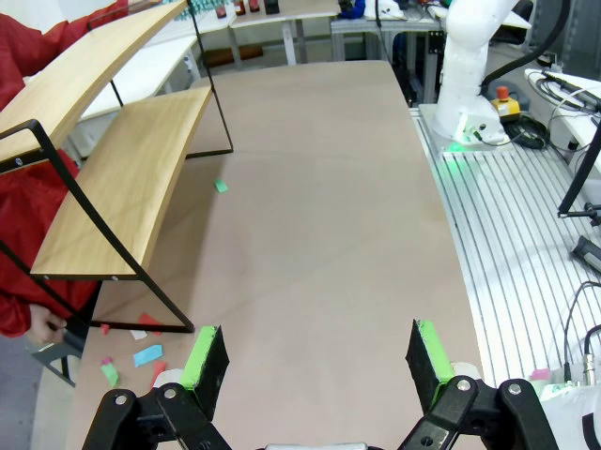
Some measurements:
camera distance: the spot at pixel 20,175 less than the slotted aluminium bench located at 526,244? Yes.
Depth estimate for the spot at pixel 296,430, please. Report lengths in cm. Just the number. 36.5
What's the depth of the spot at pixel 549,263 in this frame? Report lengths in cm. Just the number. 60.5
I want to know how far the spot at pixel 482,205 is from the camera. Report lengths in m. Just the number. 0.725
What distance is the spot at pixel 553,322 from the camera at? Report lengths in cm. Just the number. 52.5
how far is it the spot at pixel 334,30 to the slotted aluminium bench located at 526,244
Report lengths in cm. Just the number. 156.4
